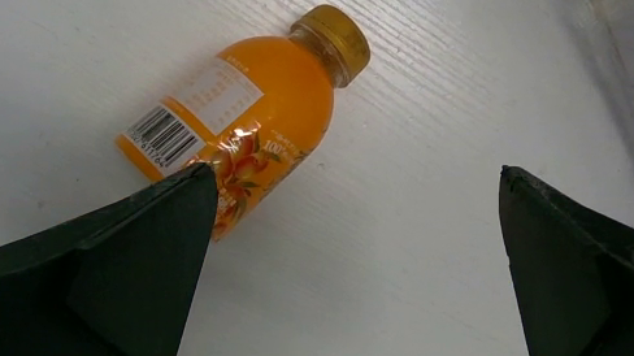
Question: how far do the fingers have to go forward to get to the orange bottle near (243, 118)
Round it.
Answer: 5 centimeters

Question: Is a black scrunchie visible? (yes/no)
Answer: No

